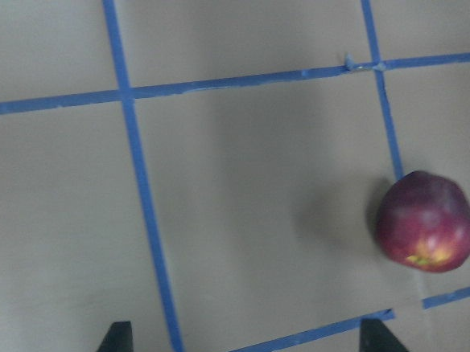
Prompt: how far the dark purple apple at pixel 422,229 from gripper fingers
A rough figure will do.
Response: 23 centimeters away.

